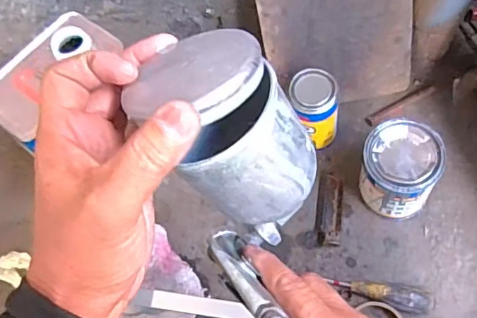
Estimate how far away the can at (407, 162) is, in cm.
74.2
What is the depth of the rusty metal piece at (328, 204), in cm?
78.2
